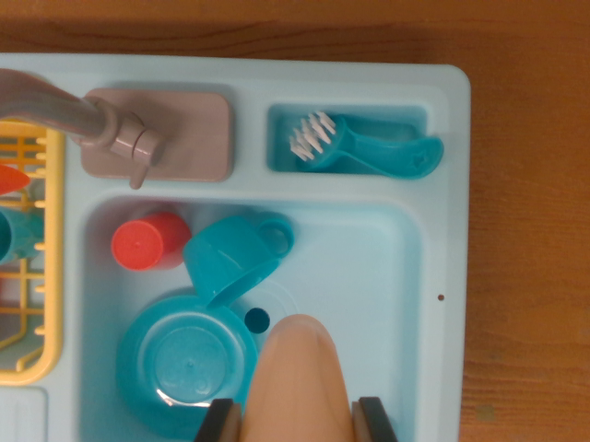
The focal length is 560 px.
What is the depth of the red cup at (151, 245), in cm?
35.3
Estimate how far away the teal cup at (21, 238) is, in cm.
35.3
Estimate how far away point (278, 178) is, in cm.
32.6
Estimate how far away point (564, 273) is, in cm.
41.6
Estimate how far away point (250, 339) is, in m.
0.377
